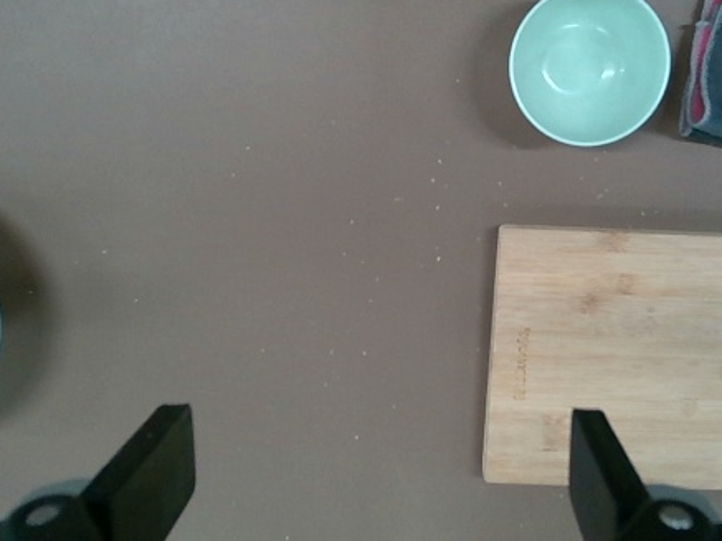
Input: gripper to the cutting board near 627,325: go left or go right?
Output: Right
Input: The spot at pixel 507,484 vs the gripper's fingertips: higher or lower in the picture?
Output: Lower
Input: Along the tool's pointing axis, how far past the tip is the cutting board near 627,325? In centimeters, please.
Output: 37.4 cm
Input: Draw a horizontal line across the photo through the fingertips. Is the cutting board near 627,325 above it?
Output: Yes
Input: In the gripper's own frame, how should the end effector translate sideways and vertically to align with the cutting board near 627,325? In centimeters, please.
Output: Right by 18.4 cm / down by 9.9 cm
